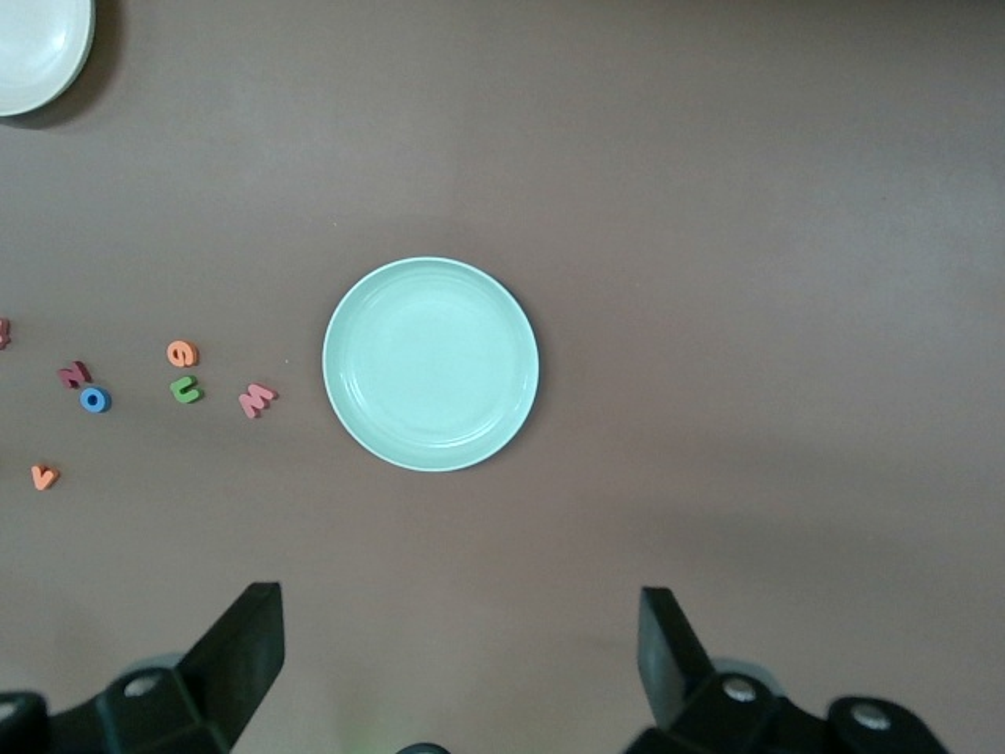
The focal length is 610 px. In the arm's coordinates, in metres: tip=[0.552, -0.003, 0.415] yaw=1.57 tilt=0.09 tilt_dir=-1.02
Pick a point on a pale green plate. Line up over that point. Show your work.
Pale green plate: pixel (431, 349)
Spot straight below the gripper: (522, 373)
Error right in the image ~ -0.085 m
Error up in the image ~ 0.022 m
Image right, in the arm's axes = (cos(yaw), sin(yaw)) = (cos(1.57), sin(1.57)) = (0.001, 1.000)
Image up, in the arm's axes = (-sin(yaw), cos(yaw)) = (-1.000, 0.001)
Move = error right * image right + error up * image up = -0.085 * (0.001, 1.000) + 0.022 * (-1.000, 0.001) = (-0.022, -0.085) m
Goal = tip + move = (0.552, -0.003) + (-0.022, -0.085) = (0.530, -0.088) m
Distance to move = sqrt((-0.022)**2 + (-0.085)**2) = 0.088 m
Already lined up (within 0.02 m)? 0.088 >= 0.02, so no
